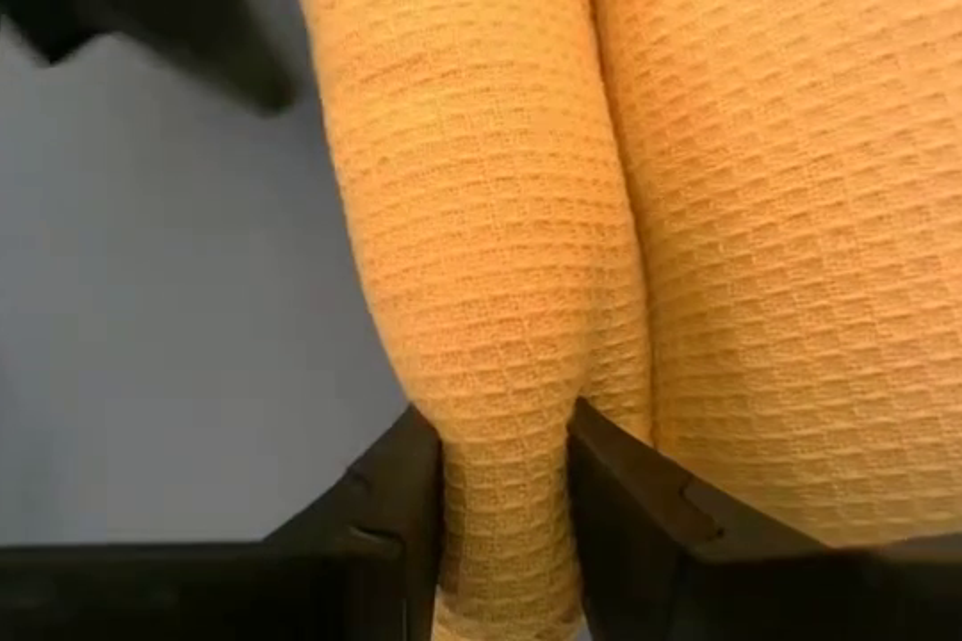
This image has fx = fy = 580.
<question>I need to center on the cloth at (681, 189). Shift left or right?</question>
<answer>right</answer>
